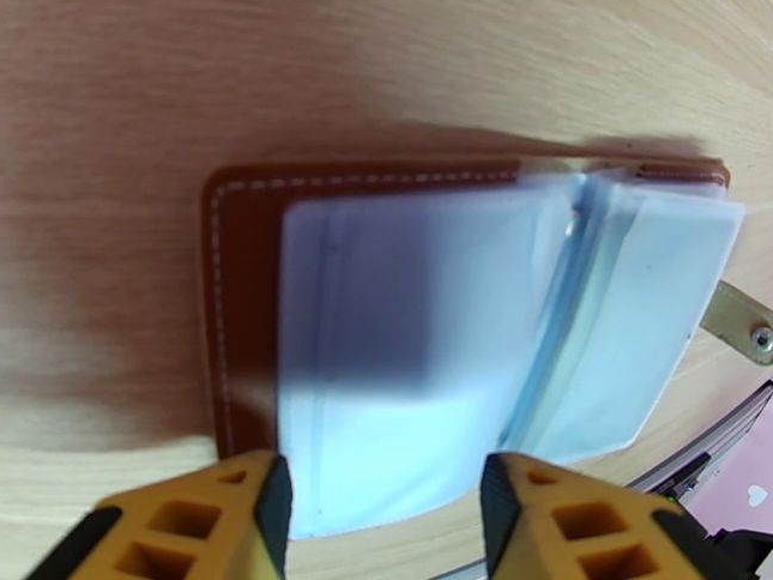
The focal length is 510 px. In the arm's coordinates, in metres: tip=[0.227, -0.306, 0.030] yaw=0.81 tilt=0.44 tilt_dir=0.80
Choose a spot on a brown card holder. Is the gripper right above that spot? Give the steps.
Brown card holder: pixel (247, 199)
Going straight down, the gripper lands at: (365, 436)
Offset right in the picture ≈ -0.016 m
Offset up in the picture ≈ 0.056 m
Picture right, in the arm's axes = (cos(yaw), sin(yaw)) = (cos(0.81), sin(0.81)) = (0.689, 0.724)
Picture up, in the arm's axes = (-sin(yaw), cos(yaw)) = (-0.724, 0.689)
Move = offset right · picture right + offset up · picture up = -0.016 · (0.689, 0.724) + 0.056 · (-0.724, 0.689) = (-0.052, 0.027) m
Goal = tip + move = (0.227, -0.306) + (-0.052, 0.027) = (0.175, -0.279) m
Length of the move = √((-0.052)² + 0.027²) = 0.059 m
Lined up (within 0.02 m)? 0.059 ≥ 0.02, so no
